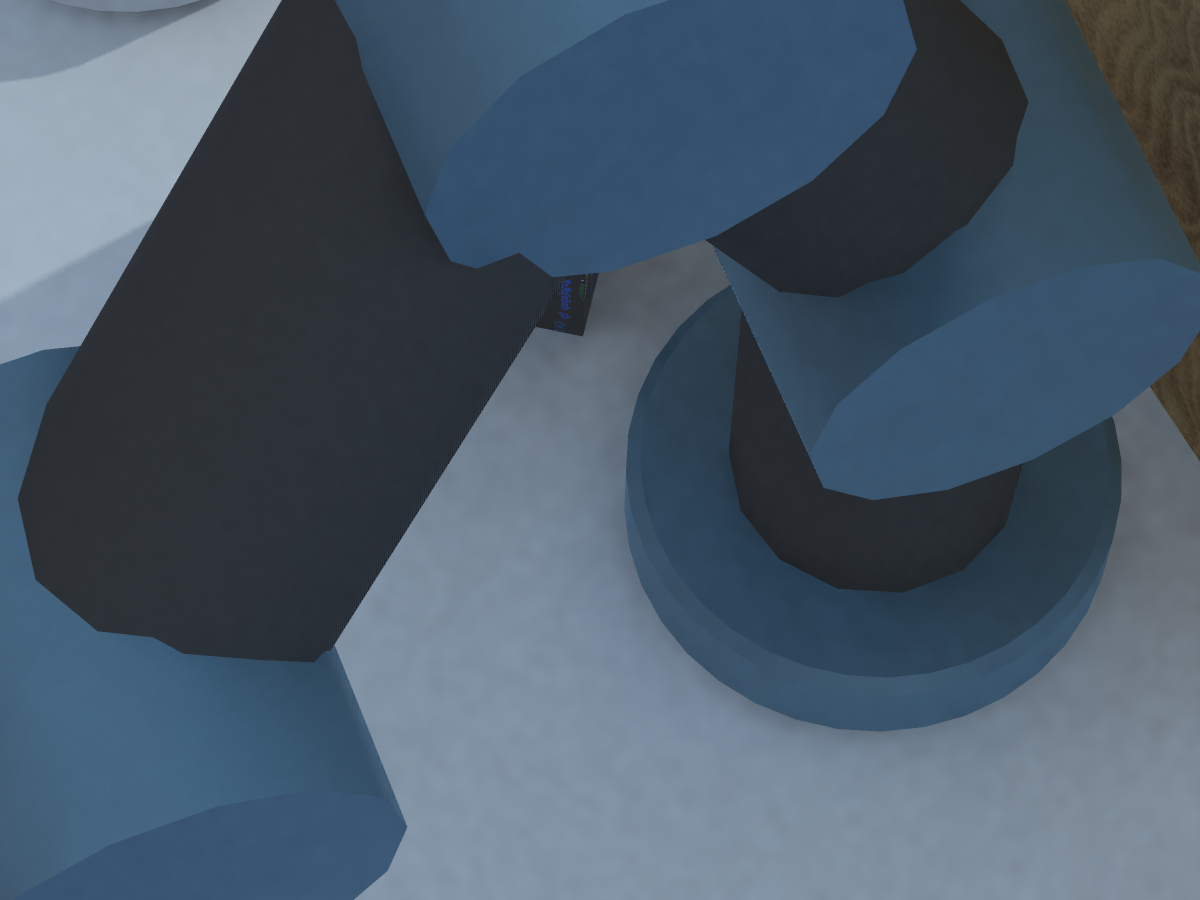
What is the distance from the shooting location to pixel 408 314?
0.926 metres

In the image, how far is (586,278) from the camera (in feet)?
4.229

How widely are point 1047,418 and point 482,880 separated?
23.2 centimetres

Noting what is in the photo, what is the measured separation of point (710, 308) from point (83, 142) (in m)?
0.208

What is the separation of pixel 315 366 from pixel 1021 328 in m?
0.211

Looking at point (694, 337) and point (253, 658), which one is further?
point (694, 337)

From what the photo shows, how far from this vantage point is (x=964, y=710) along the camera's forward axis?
1257 mm

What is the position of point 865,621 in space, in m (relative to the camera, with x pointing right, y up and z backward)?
(0.075, -0.049, -1.239)

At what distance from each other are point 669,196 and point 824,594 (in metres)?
0.331

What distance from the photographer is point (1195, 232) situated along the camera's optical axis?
122.2cm

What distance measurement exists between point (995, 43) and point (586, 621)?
0.908 feet

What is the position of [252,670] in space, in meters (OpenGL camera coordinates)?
(-0.077, -0.049, -0.968)

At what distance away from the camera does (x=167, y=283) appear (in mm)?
945

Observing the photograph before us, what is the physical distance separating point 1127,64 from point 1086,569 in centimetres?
14.6

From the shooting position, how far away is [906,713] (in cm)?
124.8

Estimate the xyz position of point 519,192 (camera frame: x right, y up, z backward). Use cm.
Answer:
(-1.7, 5.3, -90.2)

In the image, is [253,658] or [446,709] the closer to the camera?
[253,658]

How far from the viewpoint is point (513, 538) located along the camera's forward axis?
1.288 metres

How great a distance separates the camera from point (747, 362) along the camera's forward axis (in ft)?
3.887

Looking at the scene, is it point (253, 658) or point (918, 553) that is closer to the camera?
point (253, 658)

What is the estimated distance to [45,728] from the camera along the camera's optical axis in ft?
3.127
